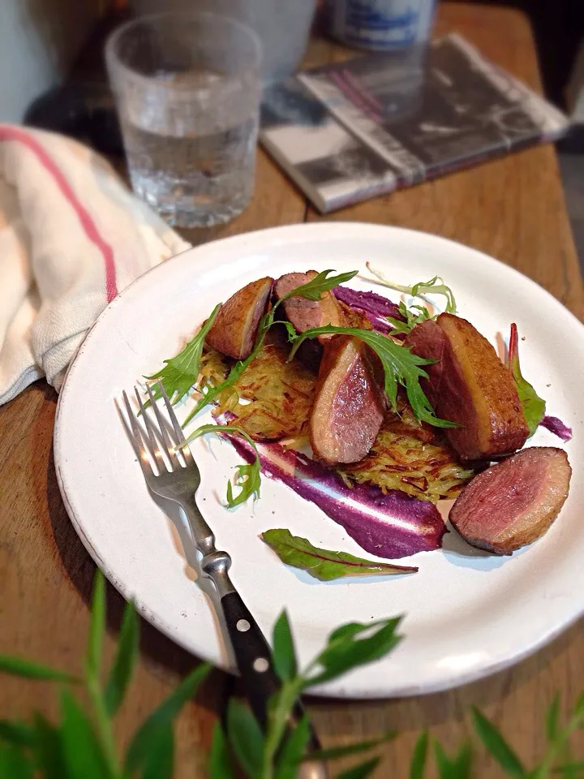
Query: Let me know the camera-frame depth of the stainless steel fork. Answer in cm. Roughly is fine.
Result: 38 centimetres.
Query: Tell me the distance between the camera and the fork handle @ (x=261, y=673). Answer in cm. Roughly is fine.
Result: 34 centimetres.
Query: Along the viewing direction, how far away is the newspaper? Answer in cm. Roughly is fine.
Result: 68 centimetres.
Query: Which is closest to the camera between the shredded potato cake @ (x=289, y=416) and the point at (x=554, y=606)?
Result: The point at (x=554, y=606).
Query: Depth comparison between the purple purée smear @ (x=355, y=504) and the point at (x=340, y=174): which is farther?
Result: The point at (x=340, y=174).
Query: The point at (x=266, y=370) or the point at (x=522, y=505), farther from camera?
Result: The point at (x=266, y=370).
